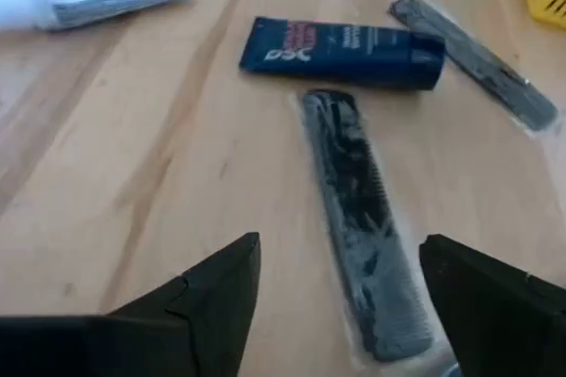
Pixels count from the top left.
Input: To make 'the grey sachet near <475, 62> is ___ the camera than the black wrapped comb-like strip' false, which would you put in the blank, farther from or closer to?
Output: closer to
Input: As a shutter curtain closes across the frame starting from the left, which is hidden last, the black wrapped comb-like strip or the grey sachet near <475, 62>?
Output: the grey sachet
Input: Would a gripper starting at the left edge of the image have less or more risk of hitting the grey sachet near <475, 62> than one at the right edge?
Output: less
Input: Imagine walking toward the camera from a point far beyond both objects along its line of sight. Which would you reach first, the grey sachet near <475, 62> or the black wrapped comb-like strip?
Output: the grey sachet
